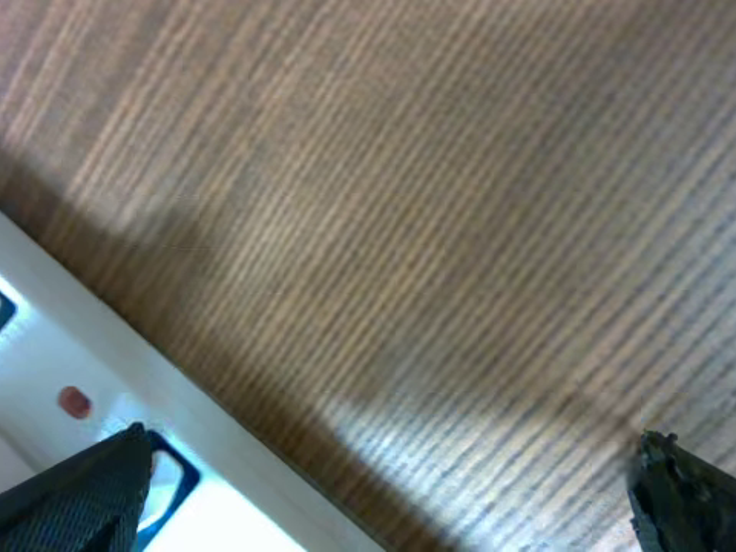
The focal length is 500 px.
<question>Please tell me the depth of the spot at pixel (x=730, y=183) as seen from the camera. Tell me briefly.</question>
<answer>8.7 centimeters.</answer>
<question>What's the z-distance of the spot at pixel (x=503, y=49) from the camera? Tell me briefly.</question>
<answer>I'd estimate 9.5 centimeters.</answer>
<question>Compute the depth of the spot at pixel (x=384, y=362) in camera coordinates. Tell me briefly.</question>
<answer>Close to 10.9 centimeters.</answer>
<question>What depth would a depth sensor at the camera report for the spot at pixel (x=348, y=66)? Tell me briefly.</question>
<answer>The spot at pixel (x=348, y=66) sits about 10.4 centimeters away.</answer>
<question>How far is the spot at pixel (x=385, y=502) from me, looking through this camera? Tell me briefly.</question>
<answer>About 11.2 centimeters.</answer>
<question>What's the depth of the spot at pixel (x=574, y=152) in this frame? Tell me briefly.</question>
<answer>The camera is 9.4 centimeters from the spot at pixel (x=574, y=152).</answer>
